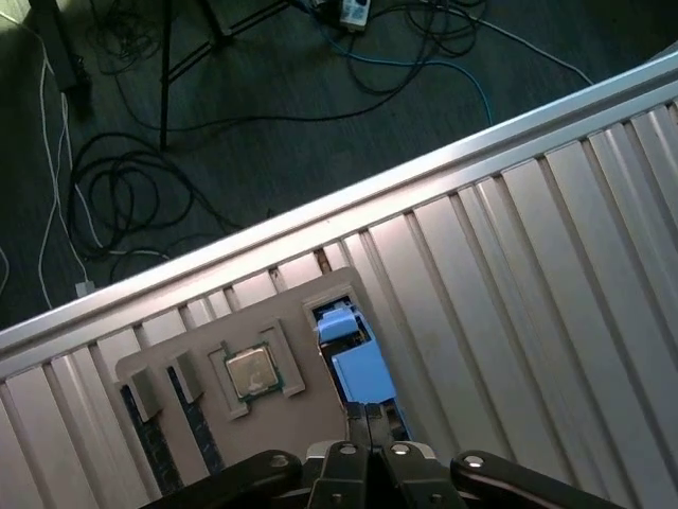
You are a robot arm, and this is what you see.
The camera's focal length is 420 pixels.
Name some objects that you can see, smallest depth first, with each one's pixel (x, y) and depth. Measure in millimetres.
1. blue plastic part: [361, 370]; 183 mm
2. square CPU chip: [252, 372]; 320 mm
3. black metal stand: [68, 72]; 1151 mm
4. black cable: [139, 251]; 1188 mm
5. black cable: [123, 193]; 1192 mm
6. black cable: [123, 34]; 1202 mm
7. black cable: [466, 34]; 1205 mm

